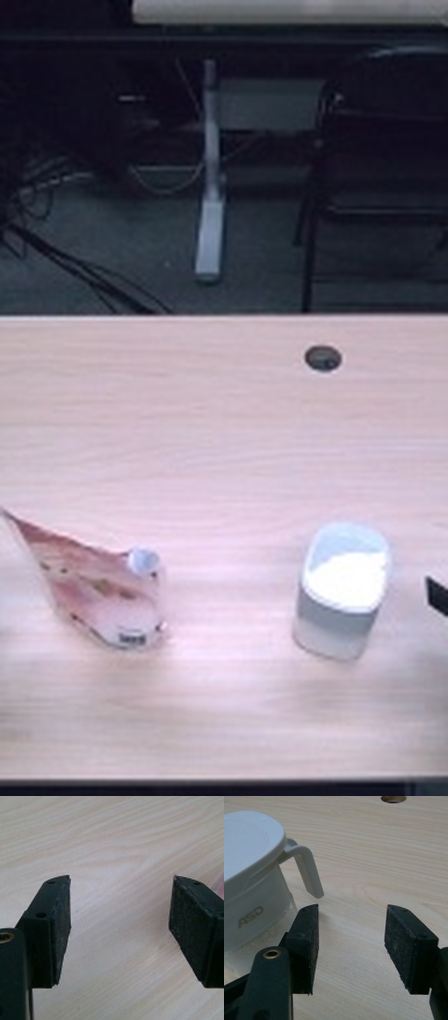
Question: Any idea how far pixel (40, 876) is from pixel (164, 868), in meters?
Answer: It comes to 0.119 metres.

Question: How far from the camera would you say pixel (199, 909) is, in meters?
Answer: 0.086 metres or so.

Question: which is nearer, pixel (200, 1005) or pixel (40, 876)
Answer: Pretty sure it's pixel (200, 1005).

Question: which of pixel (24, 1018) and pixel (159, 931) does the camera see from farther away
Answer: It would be pixel (159, 931).

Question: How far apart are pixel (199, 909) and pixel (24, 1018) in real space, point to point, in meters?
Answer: It comes to 0.063 metres.

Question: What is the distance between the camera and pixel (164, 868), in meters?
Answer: Roughly 0.250 metres.

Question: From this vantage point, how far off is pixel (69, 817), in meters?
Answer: 0.262 metres or so.

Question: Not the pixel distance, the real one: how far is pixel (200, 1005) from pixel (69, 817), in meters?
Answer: ~0.213 metres

